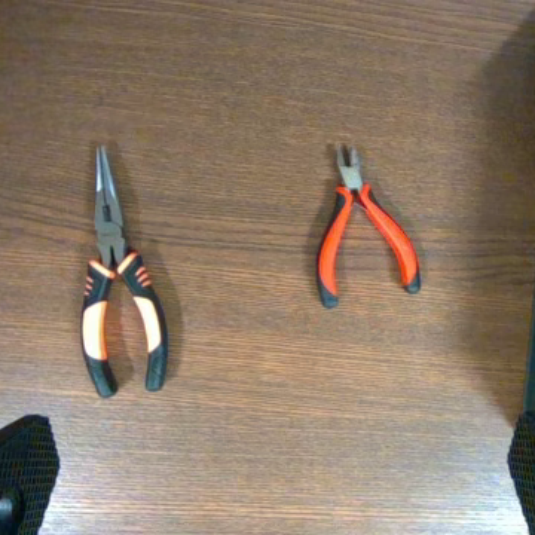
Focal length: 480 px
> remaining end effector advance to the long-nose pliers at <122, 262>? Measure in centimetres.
21.4
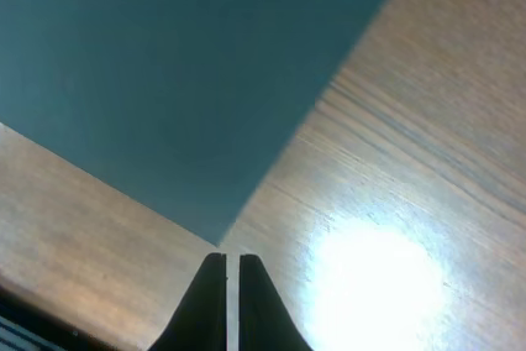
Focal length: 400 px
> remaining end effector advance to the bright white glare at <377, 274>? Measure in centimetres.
17.6
